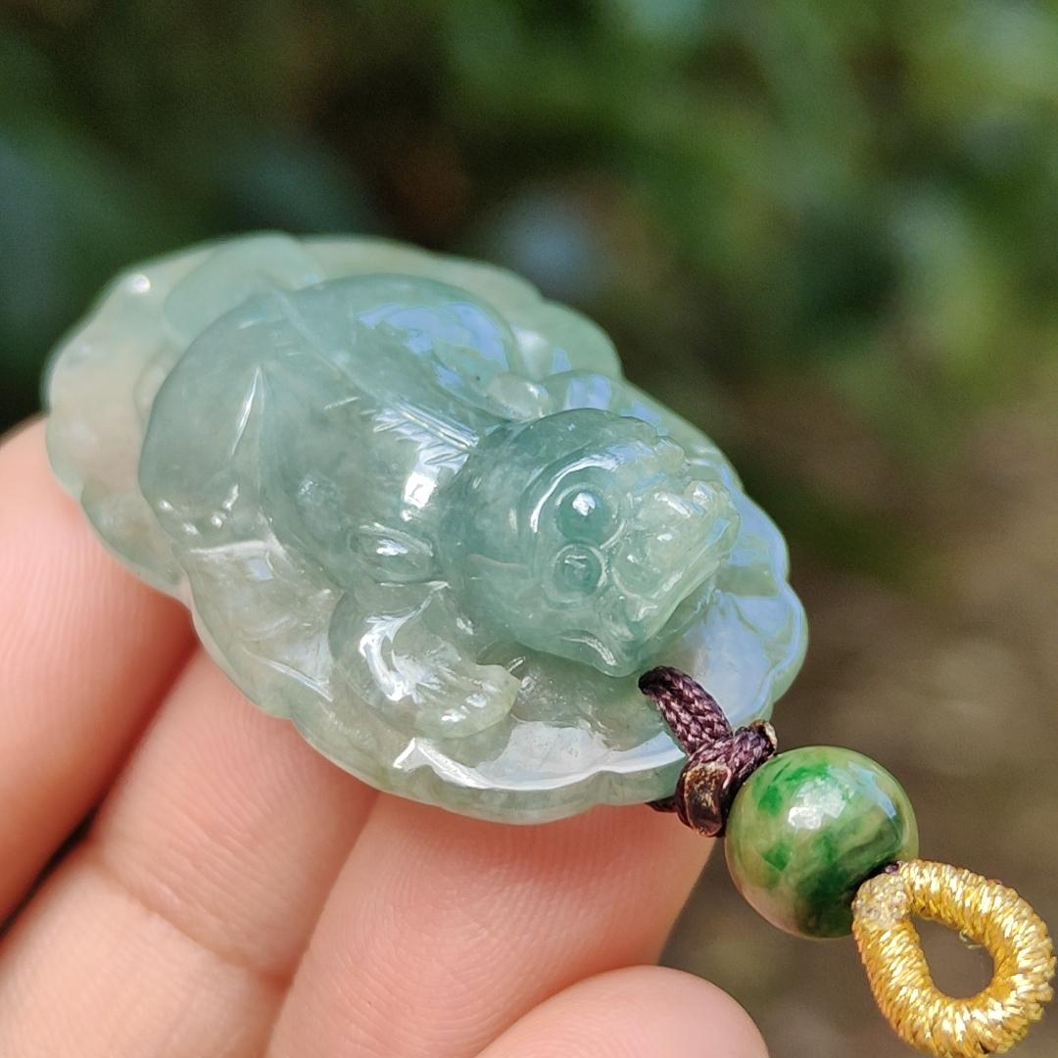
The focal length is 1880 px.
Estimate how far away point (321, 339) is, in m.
0.10
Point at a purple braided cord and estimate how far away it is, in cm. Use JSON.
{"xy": [704, 749], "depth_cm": 8.7}
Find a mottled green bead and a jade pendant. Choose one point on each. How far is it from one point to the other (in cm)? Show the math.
Mottled green bead: pixel (815, 837), depth ≈ 8.2 cm
Jade pendant: pixel (423, 515), depth ≈ 9.6 cm
Gap across the image ≈ 2.3 cm
Depth gap = 9.6 - 8.2 = 1.4 cm
Straight-line distance = √(gap across the image² + depth gap²) = √(2.3² + 1.4²) = 2.7 cm
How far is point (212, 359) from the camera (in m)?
0.10
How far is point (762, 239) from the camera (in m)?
0.14
